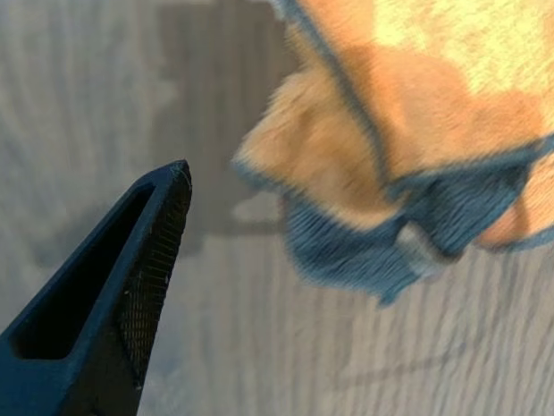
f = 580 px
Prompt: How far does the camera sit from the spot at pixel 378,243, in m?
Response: 0.20m

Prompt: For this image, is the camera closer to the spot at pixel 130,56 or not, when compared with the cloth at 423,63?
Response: no

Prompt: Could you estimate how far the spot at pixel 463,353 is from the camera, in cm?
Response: 28cm

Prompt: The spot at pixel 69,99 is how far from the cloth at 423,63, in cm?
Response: 13cm

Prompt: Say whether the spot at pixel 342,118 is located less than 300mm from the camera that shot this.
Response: yes

